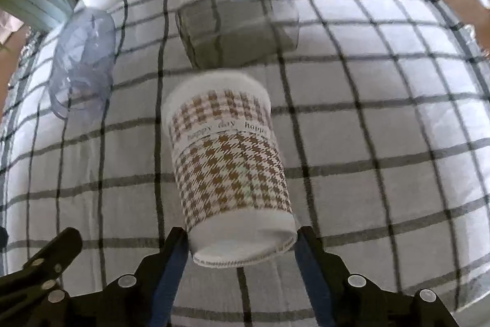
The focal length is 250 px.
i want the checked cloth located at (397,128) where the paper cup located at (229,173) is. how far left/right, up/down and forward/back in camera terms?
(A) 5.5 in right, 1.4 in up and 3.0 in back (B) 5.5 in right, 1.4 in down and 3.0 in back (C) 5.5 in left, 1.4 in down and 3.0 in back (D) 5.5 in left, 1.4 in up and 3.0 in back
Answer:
C
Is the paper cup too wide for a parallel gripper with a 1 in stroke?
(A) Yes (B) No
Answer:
A
